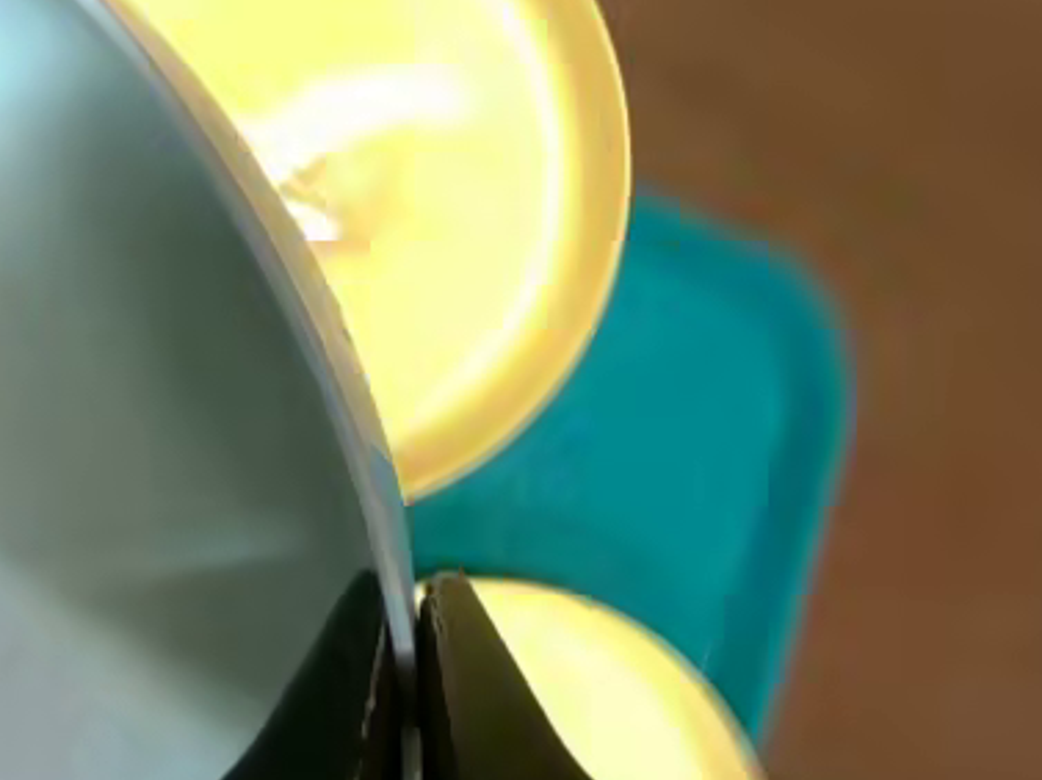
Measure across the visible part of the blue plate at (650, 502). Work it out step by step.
Physical size: about 12.2 cm
Edge pixels: (597, 599), (768, 251)
Size in the image = sqrt((768 - 597)^2 + (599 - 251)^2) = 388 px
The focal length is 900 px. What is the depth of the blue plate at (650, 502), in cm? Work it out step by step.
Depth = focal length * physical size / size in the image = 900 * 12.2 / 388 = 28.3 cm
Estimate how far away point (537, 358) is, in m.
0.248
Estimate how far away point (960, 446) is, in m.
0.303
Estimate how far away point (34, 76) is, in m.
0.108
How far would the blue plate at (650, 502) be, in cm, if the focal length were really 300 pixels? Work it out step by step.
Depth = focal length * physical size / size in the image = 300 * 12.2 / 388 = 9.4 cm
